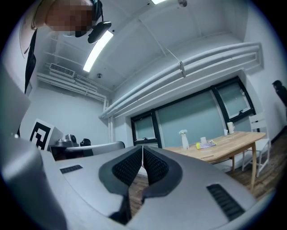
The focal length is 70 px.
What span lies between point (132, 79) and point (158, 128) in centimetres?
185.5

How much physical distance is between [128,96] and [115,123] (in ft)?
4.77

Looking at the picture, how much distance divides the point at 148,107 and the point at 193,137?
52.30 inches

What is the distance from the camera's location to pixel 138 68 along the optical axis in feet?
6.89

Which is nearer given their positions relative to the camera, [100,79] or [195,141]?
[195,141]

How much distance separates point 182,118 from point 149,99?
0.97m

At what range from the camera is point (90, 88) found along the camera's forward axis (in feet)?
6.70

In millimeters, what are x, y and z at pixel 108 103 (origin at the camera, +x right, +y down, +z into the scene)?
(-1518, -454, 2642)

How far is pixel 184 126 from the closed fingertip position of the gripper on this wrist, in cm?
165.7

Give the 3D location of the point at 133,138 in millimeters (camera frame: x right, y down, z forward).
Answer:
(-362, 824, 2163)

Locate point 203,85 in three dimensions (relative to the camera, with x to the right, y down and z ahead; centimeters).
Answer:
(126.4, -59.1, 110.2)

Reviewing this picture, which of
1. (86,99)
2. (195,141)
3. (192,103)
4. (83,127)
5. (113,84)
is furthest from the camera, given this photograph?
(113,84)

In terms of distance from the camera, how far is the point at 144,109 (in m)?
1.89

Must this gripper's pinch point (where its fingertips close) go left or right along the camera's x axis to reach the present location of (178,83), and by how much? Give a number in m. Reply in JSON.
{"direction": "right", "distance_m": 0.772}

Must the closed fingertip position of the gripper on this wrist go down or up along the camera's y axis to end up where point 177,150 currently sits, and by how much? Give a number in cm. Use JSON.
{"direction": "down", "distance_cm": 49.7}

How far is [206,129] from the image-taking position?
1137 mm

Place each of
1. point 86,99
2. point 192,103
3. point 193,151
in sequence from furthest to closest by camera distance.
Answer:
1. point 86,99
2. point 192,103
3. point 193,151

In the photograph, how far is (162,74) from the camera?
105.1 cm

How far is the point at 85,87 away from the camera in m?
1.90

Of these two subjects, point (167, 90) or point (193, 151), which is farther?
point (167, 90)

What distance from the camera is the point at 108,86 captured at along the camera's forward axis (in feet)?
8.85

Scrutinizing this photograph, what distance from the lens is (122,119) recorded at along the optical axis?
2.30m

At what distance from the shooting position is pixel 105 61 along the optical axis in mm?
1681

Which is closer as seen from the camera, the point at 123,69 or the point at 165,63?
the point at 165,63

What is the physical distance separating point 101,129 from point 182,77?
298.2 cm

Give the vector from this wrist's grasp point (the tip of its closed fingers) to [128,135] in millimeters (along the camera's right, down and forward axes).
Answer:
(-471, 653, 1977)

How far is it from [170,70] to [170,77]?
179 mm
